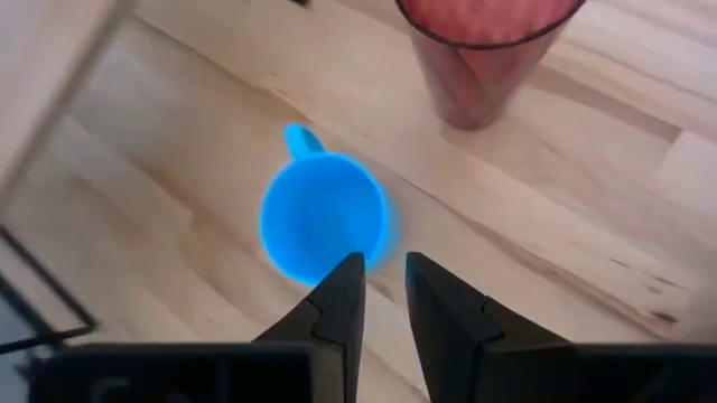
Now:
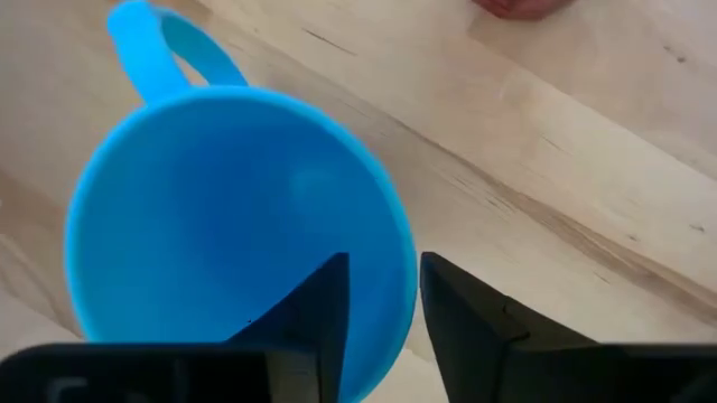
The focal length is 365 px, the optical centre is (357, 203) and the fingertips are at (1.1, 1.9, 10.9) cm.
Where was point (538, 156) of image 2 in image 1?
[477, 197]
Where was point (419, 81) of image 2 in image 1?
[413, 156]
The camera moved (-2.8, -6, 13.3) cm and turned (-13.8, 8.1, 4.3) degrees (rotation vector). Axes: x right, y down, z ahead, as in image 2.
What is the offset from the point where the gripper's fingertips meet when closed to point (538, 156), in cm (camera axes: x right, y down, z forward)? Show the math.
Same point in image 1: (477, 197)
Lens distortion: small
Without the rotation = (477, 197) rotated by (13.8, -8.1, -4.3) degrees = (421, 102)
Shift in x = 421 - 538 = -117 px
Pixels from centre = 421 - 357 = 64 px
Depth = (focal length * move right - pixels from centre * move ahead) / shift = (365 * (-2.8) - 64 * 13.3) / (-117) = (-1022 - 851.2) / (-117) = -1873.2 / (-117) = 16.0 cm
Right of the camera = (x - centre x) * depth / focal length = (538 - 357) * 16.0 / 365 = 7.9 cm
Down from the camera = (y - centre y) * depth / focal length = (156 - 203) * 16.0 / 365 = -2.1 cm
From the fingertips = (right, down, depth) - fingertips = (7.9, -2.1, 16.0) - (1.1, 1.9, 10.9) = (6.8, -4.0, 5.1) cm
Would the fingertips close on that exact spot? no
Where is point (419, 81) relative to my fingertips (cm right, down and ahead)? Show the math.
Same point in image 1: (413, 156)
Lens distortion: small
Without the rotation = (413, 156) rotated by (13.8, -8.1, -4.3) degrees = (355, 61)
Shift in x = 355 - 419 = -64 px
Pixels from centre = 355 - 357 = -2 px
Depth = (focal length * move right - pixels from centre * move ahead) / shift = (365 * (-2.8) - (-2) * 13.3) / (-64) = (-1022 - (-26.6)) / (-64) = -995.4 / (-64) = 15.6 cm
Right of the camera = (x - centre x) * depth / focal length = (419 - 357) * 15.6 / 365 = 2.6 cm
Down from the camera = (y - centre y) * depth / focal length = (81 - 203) * 15.6 / 365 = -5.2 cm
From the fingertips = (right, down, depth) - fingertips = (2.6, -5.2, 15.6) - (1.1, 1.9, 10.9) = (1.5, -7.1, 4.7) cm
Would the fingertips close on that exact spot? no
